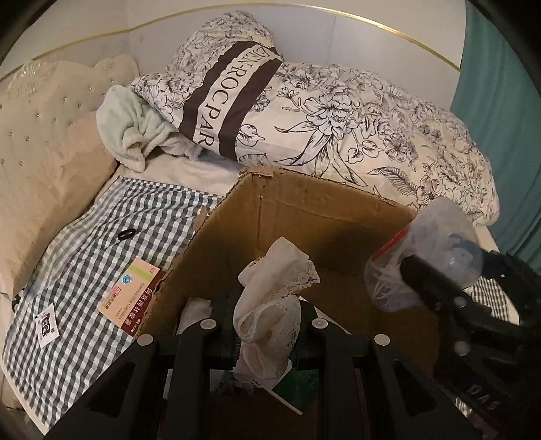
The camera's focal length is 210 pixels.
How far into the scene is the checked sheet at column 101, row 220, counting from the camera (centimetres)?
I'd say 33.7 centimetres.
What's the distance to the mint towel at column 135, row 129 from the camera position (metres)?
Looks like 0.424 metres.
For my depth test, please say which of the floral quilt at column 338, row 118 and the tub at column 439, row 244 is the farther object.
The more distant is the floral quilt.
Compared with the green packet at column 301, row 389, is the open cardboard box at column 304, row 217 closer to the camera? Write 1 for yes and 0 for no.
0
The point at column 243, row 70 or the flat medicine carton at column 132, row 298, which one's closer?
The flat medicine carton at column 132, row 298 sits closer.
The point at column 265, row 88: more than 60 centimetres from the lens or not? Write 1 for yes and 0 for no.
0
